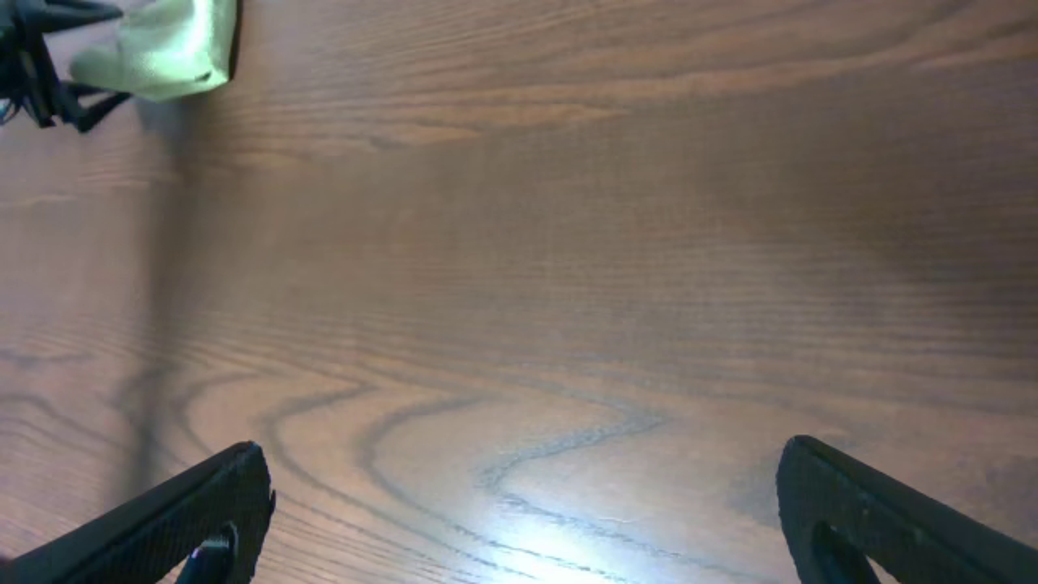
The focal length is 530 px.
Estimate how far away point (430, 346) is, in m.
0.346
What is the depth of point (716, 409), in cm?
26.1
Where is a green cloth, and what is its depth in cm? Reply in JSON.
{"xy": [164, 64], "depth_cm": 52.2}
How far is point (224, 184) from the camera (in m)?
0.493
